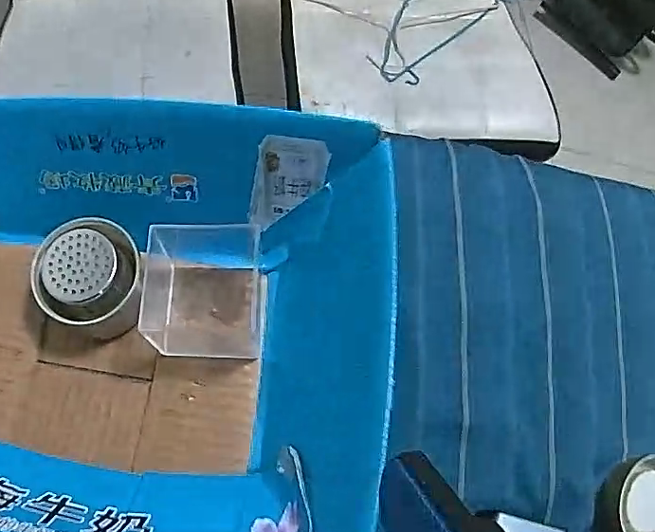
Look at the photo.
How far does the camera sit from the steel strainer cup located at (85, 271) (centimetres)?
The distance between the lens and the steel strainer cup located at (85, 271) is 32.7 cm.
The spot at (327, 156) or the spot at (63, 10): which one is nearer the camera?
Comparing how far the spot at (327, 156) and the spot at (63, 10) are from the camera, the nearer is the spot at (327, 156).
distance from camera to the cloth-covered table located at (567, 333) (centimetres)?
The cloth-covered table located at (567, 333) sits 40.4 cm from the camera.
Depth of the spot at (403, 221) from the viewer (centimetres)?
The camera depth at the spot at (403, 221) is 42.4 cm.
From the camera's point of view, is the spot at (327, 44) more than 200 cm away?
Nope
